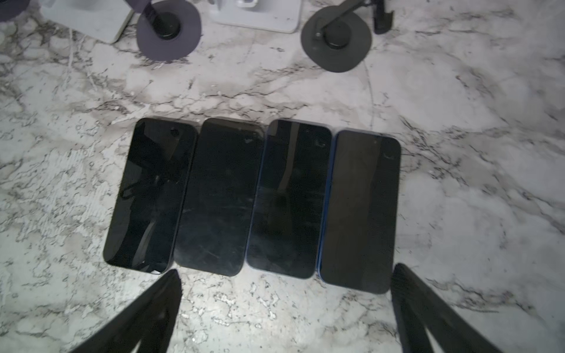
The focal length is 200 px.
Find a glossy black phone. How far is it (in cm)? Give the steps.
Position in the image: (142, 232)
Endpoints: (119, 187), (182, 200)
Size in the image = sqrt((182 - 119)^2 + (200 - 187)^2) = 64 px
Actual size: about 6.9 cm
Depth = focal length * actual size / size in the image = 200 * 6.9 / 64 = 21.6 cm
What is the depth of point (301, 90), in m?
0.23
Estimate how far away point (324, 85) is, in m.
0.23
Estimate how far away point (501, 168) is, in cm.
21.2
